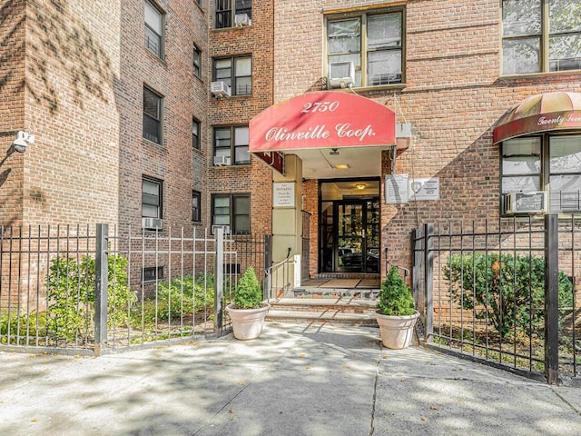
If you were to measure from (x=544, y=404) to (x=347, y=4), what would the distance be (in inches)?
364

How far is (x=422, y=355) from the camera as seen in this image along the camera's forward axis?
5746 millimetres

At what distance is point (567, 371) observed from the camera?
5.17 meters

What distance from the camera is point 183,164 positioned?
13.4 meters

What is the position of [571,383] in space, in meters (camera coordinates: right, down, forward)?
(3.22, 1.90, 4.50)

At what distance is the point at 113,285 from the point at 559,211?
349 inches

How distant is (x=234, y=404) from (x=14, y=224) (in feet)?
20.4

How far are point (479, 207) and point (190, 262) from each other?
940cm

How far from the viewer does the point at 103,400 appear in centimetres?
422

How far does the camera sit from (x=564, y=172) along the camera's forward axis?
836 centimetres

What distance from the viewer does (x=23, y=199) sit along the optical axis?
7672 millimetres

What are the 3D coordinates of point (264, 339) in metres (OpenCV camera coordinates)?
(-0.44, 2.08, 6.75)

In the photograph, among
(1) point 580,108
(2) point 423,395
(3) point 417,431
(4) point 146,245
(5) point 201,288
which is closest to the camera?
(3) point 417,431

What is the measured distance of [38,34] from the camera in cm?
809

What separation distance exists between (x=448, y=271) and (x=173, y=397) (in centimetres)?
528

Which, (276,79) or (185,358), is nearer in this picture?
(185,358)

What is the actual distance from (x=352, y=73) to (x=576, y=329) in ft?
24.3

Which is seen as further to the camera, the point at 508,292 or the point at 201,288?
the point at 201,288

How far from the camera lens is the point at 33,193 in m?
7.88

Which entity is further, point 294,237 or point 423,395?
point 294,237

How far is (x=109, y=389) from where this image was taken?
4.52 m

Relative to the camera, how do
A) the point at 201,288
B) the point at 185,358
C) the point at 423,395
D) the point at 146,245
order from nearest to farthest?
the point at 423,395
the point at 185,358
the point at 201,288
the point at 146,245

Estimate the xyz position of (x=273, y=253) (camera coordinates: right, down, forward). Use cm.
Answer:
(-44, 94, 1027)
